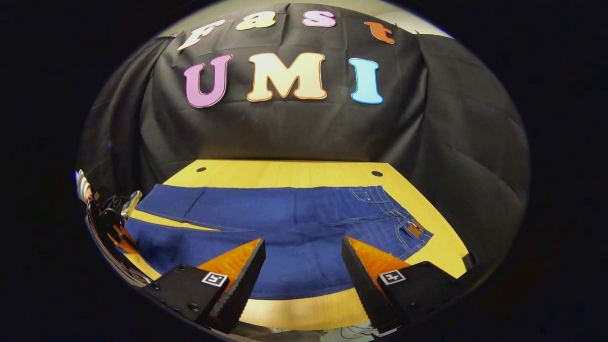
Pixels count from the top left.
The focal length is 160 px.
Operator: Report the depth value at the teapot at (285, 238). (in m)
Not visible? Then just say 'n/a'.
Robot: n/a
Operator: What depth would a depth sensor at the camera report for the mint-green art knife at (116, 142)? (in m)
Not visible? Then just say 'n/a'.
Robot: n/a
